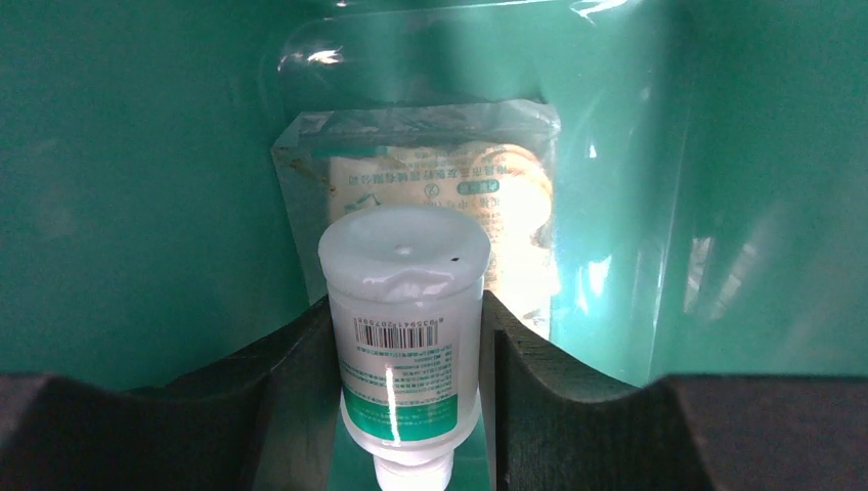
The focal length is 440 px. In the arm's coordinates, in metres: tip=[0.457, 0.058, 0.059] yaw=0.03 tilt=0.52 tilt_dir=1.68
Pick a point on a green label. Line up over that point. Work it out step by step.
Green label: pixel (426, 419)
Where the gripper would land: (412, 300)
Error right in the image ≈ 0.008 m
Error up in the image ≈ -0.015 m
Image right, in the arm's axes = (cos(yaw), sin(yaw)) = (cos(0.03), sin(0.03)) = (1.000, 0.030)
Image up, in the arm's axes = (-sin(yaw), cos(yaw)) = (-0.030, 1.000)
Move = error right × image right + error up × image up = 0.008 × (1.000, 0.030) + (-0.015) × (-0.030, 1.000) = (0.008, -0.015) m
Target = tip + move = (0.457, 0.058) + (0.008, -0.015) = (0.465, 0.043) m
Distance to move = √(0.008² + (-0.015)²) = 0.017 m
Already lined up (within 0.02 m)? 0.017 < 0.02, so yes
